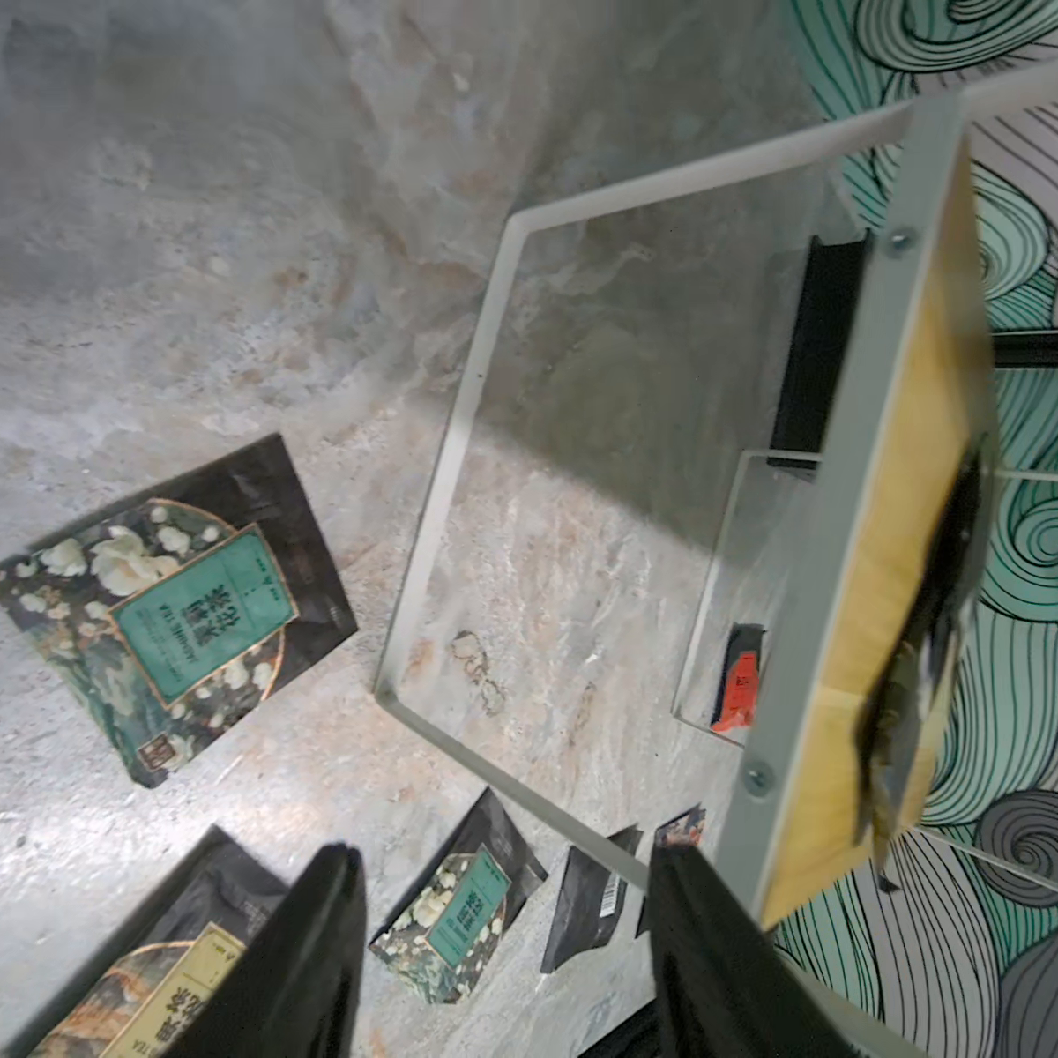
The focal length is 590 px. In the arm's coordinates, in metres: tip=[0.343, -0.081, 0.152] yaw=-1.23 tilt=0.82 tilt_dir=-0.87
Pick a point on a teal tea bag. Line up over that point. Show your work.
Teal tea bag: at (170, 610)
Spot straight below the gripper: (200, 638)
Offset right in the picture ≈ -0.008 m
Offset up in the picture ≈ 0.011 m
Picture right, in the arm's axes = (cos(yaw), sin(yaw)) = (cos(-1.23), sin(-1.23)) = (0.334, -0.942)
Picture up, in the arm's axes = (-sin(yaw), cos(yaw)) = (0.942, 0.334)
Move = offset right × picture right + offset up × picture up = -0.008 × (0.334, -0.942) + 0.011 × (0.942, 0.334) = (0.008, 0.011) m
New position = tip + move = (0.343, -0.081) + (0.008, 0.011) = (0.351, -0.070) m
Length of the move = √(0.008² + 0.011²) = 0.014 m
Lined up before moving (within 0.02 m)? 0.014 < 0.02, so yes
